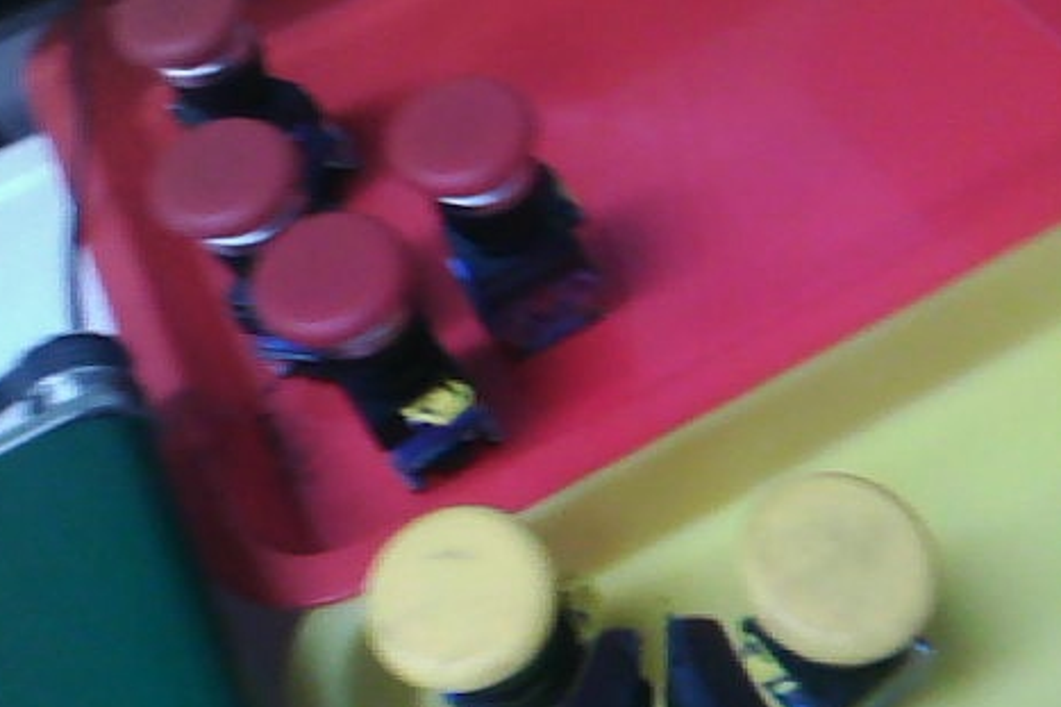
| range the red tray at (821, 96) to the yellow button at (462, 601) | 233 millimetres. |
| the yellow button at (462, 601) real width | 38 millimetres. |
